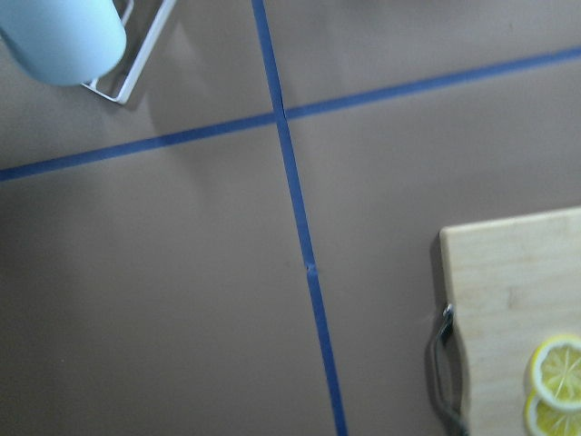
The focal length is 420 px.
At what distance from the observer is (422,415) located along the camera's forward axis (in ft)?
1.217

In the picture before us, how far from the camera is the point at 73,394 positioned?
0.380m

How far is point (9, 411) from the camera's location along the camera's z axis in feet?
1.256

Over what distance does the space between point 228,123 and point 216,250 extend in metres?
0.110

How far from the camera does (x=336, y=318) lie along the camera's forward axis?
1.212ft

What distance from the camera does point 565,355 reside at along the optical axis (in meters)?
0.345

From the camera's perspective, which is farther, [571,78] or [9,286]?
[9,286]

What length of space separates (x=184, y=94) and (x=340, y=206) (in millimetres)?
165

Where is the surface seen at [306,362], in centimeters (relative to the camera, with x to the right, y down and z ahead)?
(1.4, 12.5, 37.2)

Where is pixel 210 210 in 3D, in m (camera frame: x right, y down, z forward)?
(-0.070, -0.009, 0.368)

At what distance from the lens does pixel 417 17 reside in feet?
1.160

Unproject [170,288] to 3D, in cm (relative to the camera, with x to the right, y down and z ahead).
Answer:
(-10.6, 6.0, 37.3)

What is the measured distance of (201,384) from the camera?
37.6 cm

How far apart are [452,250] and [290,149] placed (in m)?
0.159

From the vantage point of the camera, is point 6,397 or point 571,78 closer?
point 571,78

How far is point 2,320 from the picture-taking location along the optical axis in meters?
0.379

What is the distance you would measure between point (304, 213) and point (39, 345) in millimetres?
266

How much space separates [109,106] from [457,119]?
0.299 m

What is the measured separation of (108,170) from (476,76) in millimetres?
325

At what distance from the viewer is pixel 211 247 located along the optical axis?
370 mm
